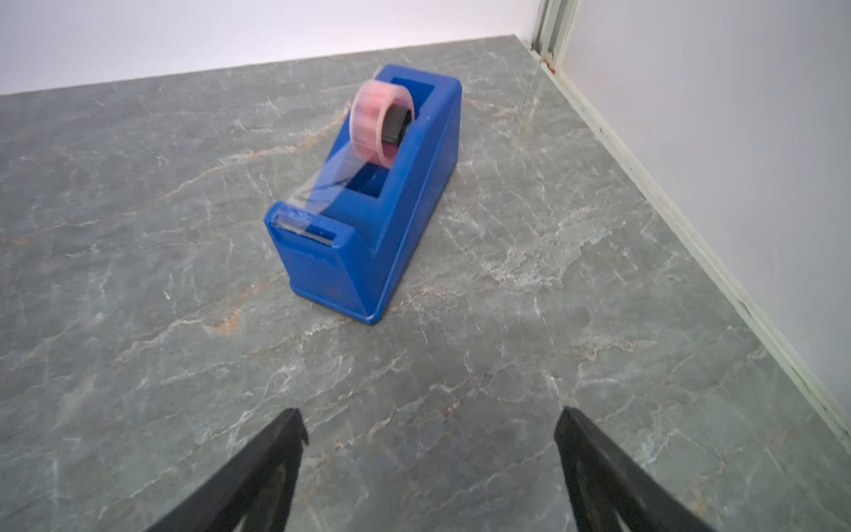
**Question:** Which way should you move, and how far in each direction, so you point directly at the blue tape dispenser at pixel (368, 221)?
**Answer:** 1.3 in left and 1.3 in up

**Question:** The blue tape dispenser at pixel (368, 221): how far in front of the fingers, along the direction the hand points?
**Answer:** 3.4 in

